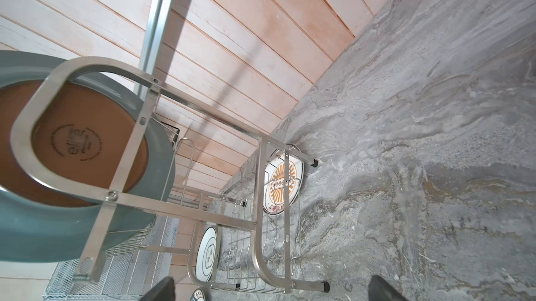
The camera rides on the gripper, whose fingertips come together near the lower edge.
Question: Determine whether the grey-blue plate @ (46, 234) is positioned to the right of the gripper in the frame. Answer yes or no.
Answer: no

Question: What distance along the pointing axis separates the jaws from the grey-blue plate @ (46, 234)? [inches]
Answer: 3.2

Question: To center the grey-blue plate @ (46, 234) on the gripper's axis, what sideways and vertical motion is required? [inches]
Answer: 8.1 left and 1.6 down

